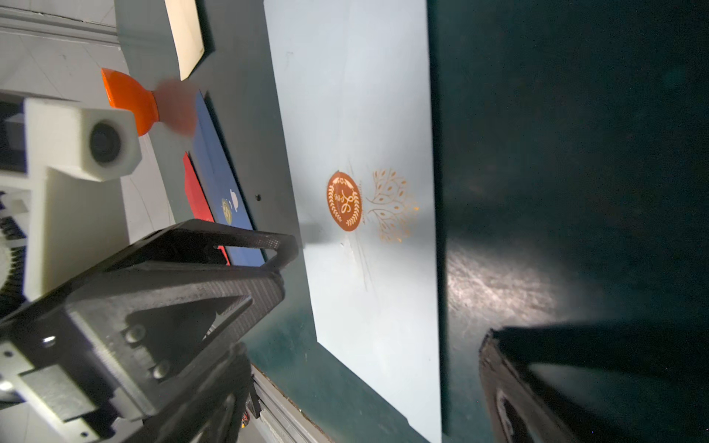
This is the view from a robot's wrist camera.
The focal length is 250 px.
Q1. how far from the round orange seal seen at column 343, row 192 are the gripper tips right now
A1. 7.5 cm.

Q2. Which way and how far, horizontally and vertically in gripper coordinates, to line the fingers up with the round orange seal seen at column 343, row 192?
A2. Left 1.0 cm / up 3.9 cm.

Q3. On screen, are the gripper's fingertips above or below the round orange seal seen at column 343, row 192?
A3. Below.

